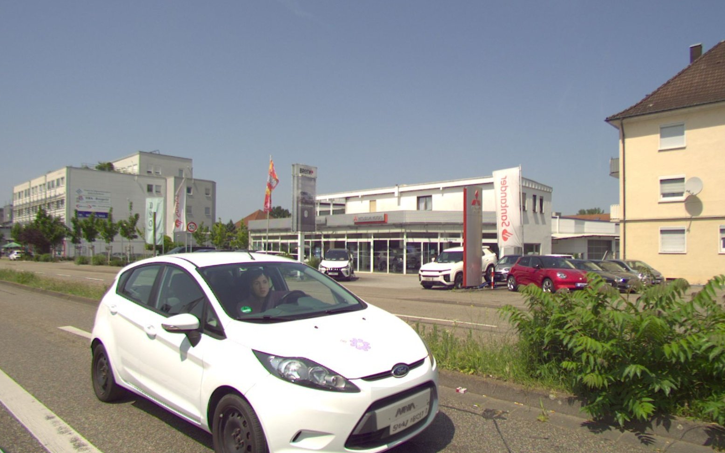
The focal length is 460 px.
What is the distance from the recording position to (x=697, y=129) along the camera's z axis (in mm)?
24353

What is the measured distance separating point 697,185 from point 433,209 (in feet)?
56.9

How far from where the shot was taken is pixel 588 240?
46.7 meters

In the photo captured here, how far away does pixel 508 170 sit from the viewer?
23.8 meters

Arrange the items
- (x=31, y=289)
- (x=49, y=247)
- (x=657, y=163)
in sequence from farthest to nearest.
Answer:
(x=49, y=247), (x=657, y=163), (x=31, y=289)

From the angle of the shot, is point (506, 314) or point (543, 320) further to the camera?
point (506, 314)

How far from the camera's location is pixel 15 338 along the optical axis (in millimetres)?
8217

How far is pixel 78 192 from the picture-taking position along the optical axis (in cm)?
7566

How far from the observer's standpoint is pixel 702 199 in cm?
2404

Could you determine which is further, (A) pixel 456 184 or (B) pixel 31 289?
(A) pixel 456 184

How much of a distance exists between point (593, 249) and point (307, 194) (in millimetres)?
34258

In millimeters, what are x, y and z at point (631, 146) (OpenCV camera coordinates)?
(15715, -4523, 26615)

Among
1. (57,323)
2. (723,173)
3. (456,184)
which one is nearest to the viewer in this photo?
(57,323)

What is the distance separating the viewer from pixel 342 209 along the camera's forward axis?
1982 inches

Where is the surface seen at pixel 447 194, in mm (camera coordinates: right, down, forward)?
(6612, -2421, 35462)

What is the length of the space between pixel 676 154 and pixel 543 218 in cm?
1234

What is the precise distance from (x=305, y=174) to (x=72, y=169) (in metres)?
64.3

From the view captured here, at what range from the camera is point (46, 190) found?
270 feet

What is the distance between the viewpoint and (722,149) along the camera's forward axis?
2351 cm

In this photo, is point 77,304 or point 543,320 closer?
point 543,320

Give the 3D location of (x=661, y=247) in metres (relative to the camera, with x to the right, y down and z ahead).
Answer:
(16.83, 1.13, 25.37)

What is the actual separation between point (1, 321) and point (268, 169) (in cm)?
1831

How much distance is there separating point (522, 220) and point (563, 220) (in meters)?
23.2
